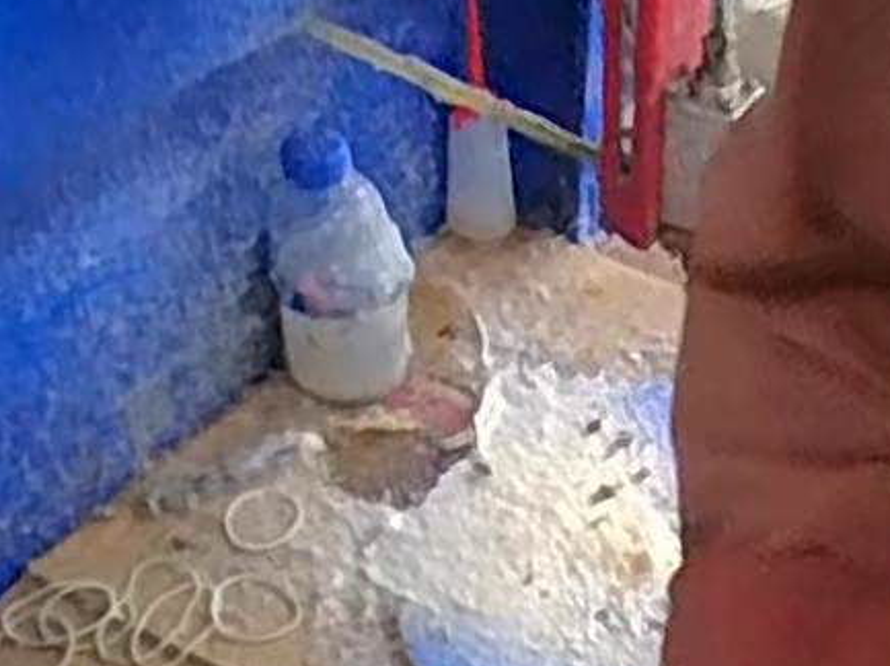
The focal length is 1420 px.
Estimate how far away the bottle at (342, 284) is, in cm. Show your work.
Edges: (338, 134), (338, 405)
Real size ≈ 17.7 cm
Apparent size = 405 − 134 = 271 px
Distance = focal length × real size / apparent size = 1420 × 17.7 / 271 = 92.7 cm
